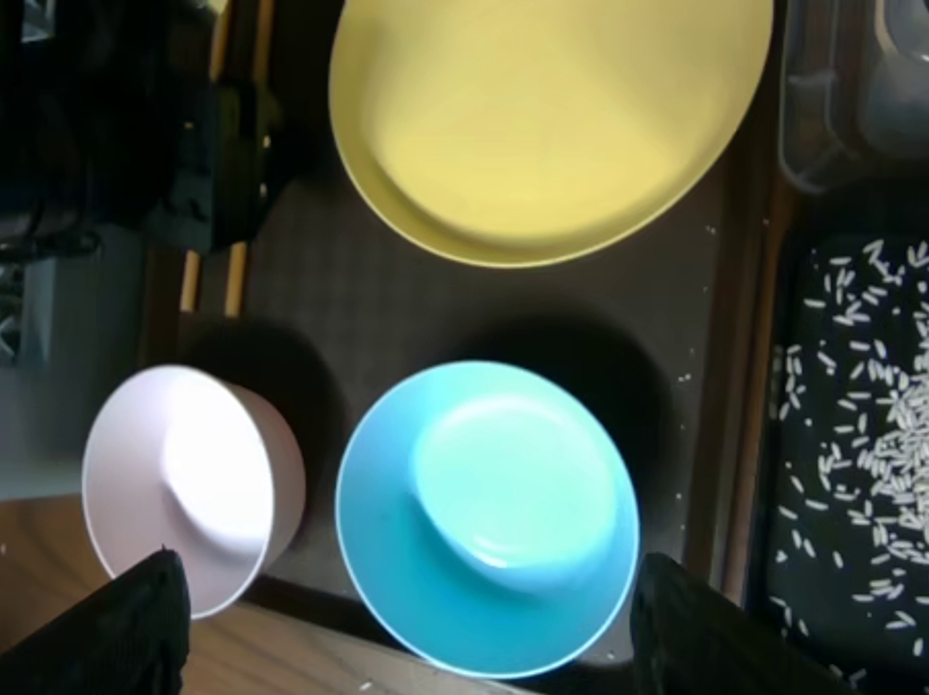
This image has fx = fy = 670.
The horizontal direction the white cup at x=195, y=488 must move in the image to reach the yellow plate at x=538, y=113 is right.
Gripper direction (vertical, image) to get closer to the yellow plate at x=538, y=113: up.
Looking at the image, the white cup is positioned relative to the yellow plate at x=538, y=113 in this vertical direction: down.
